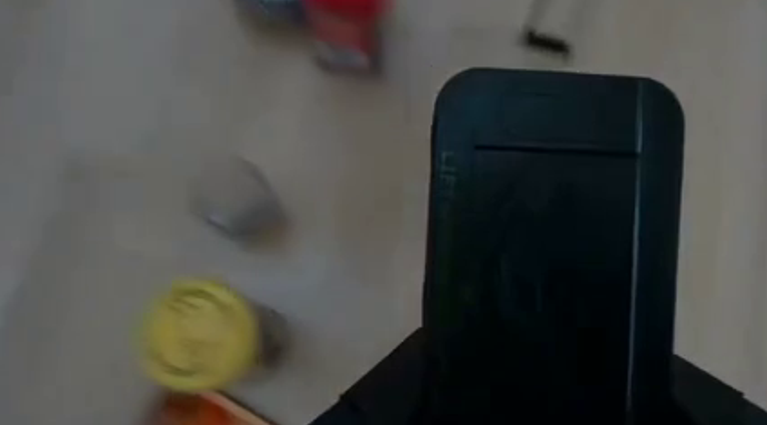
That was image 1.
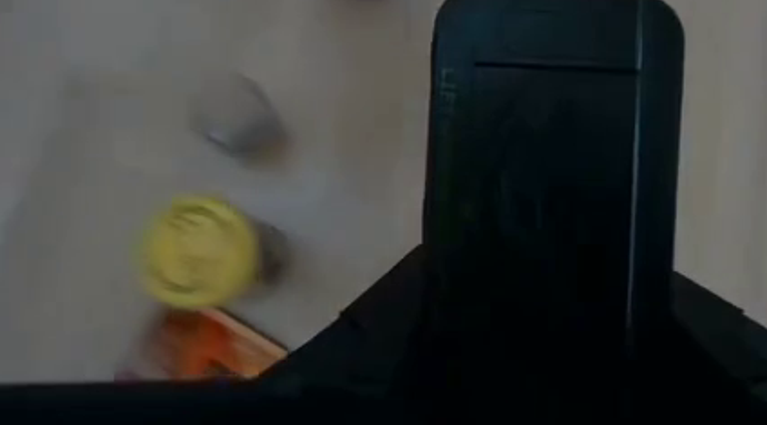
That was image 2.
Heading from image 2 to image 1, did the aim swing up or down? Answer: Up
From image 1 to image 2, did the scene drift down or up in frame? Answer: Up
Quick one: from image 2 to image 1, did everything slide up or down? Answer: Down
